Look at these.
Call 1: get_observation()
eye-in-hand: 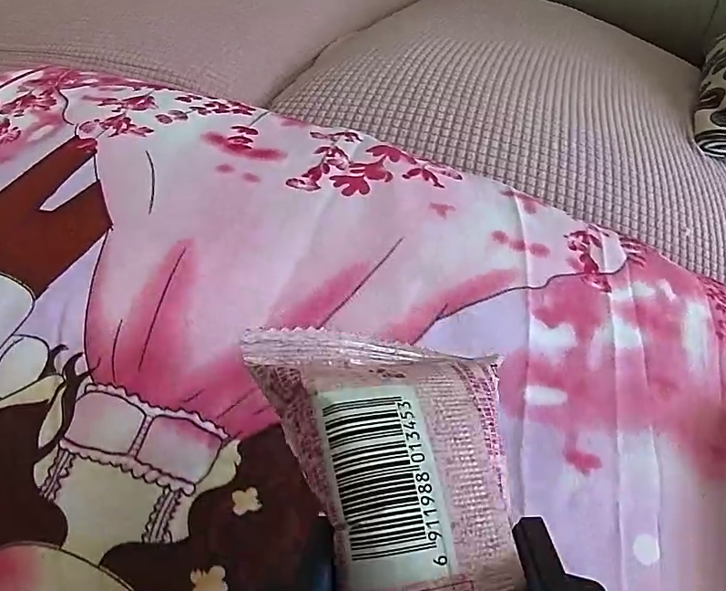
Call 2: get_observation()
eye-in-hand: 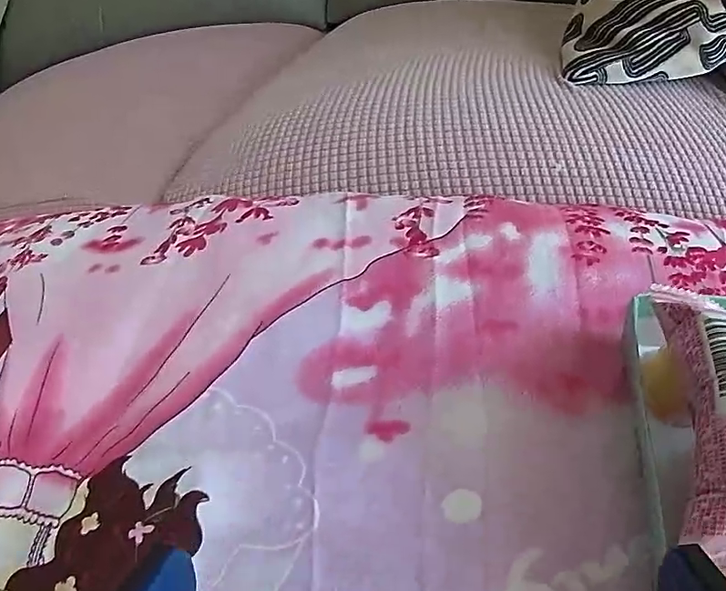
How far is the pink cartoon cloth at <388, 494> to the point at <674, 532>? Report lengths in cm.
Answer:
10.7cm.
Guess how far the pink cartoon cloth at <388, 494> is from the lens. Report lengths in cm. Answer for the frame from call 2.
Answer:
19.8cm.
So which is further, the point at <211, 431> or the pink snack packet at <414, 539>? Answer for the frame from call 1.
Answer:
The point at <211, 431>.
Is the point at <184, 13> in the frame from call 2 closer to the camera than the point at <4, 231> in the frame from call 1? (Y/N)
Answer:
N.
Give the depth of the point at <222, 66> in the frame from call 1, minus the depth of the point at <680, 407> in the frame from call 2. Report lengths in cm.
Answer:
25.8cm.
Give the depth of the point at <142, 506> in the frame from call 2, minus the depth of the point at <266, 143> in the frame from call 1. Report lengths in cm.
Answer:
-11.3cm.
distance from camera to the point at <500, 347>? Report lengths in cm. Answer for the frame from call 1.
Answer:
24.3cm.
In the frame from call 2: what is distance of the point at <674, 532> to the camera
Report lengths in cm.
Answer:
16.3cm.
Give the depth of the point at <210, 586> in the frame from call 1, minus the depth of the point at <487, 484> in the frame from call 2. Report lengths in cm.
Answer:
-3.9cm.
